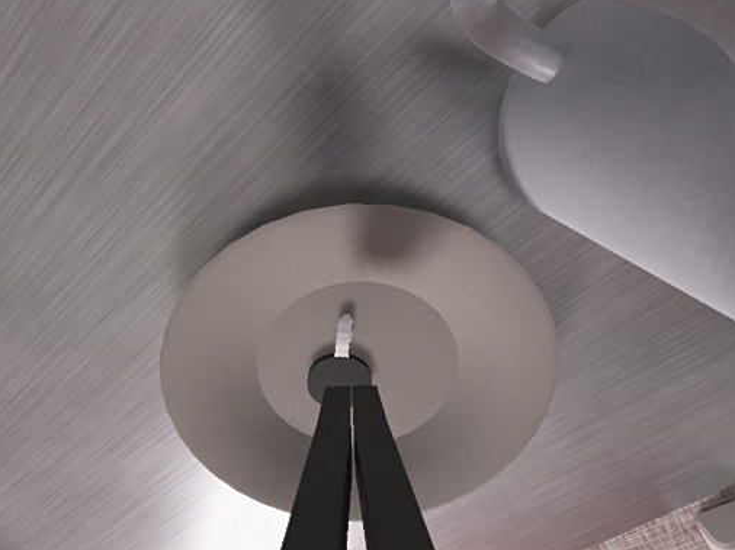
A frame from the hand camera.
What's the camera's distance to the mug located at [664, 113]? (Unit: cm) About 6.9 cm.
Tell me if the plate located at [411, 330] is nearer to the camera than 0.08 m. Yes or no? No.
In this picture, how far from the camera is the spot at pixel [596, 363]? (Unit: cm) About 18.1 cm.
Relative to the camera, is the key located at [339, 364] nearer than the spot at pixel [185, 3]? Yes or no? No.
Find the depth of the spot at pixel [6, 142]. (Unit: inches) About 5.0 in.
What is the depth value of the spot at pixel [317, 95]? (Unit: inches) About 5.1 in.
